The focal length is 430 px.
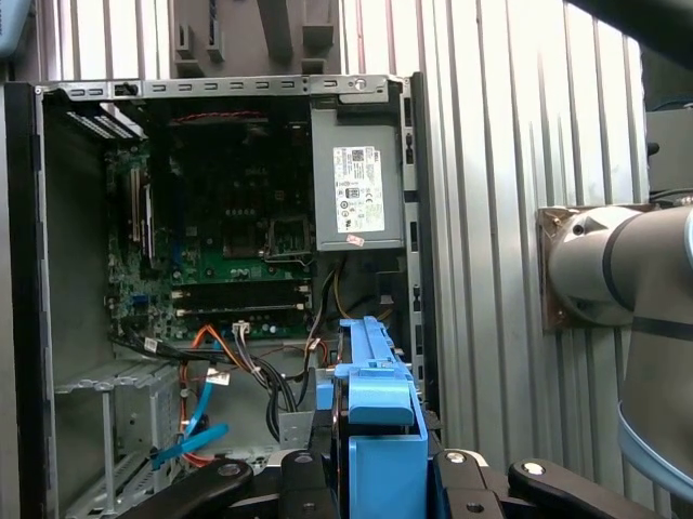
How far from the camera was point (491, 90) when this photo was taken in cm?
56.3

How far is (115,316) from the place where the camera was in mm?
509

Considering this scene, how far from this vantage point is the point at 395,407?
120mm

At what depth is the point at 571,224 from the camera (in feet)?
1.760

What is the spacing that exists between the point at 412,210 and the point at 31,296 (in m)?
0.333

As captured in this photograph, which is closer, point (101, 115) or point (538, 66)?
point (101, 115)

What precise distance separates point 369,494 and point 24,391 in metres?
0.367

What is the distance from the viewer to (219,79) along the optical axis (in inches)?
14.60

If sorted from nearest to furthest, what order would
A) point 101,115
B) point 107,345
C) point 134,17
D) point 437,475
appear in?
1. point 437,475
2. point 101,115
3. point 107,345
4. point 134,17

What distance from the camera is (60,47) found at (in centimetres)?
53.4

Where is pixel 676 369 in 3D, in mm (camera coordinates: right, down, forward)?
(303, 96, 387)

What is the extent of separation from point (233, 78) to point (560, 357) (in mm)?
512

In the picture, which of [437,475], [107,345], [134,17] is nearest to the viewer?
[437,475]

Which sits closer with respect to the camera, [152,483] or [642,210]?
[152,483]

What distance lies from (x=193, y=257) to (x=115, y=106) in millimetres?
185

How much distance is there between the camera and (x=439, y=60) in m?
0.561

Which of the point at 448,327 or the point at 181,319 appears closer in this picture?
the point at 181,319

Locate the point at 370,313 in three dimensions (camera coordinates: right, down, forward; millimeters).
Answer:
(33, 60, 533)

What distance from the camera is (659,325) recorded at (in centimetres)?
40.7

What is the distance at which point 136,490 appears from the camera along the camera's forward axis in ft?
1.363

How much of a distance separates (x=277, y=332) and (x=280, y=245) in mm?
105

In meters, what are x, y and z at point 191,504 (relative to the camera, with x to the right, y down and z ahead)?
(-0.032, 0.051, 0.090)

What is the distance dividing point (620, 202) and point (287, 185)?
1.452 feet
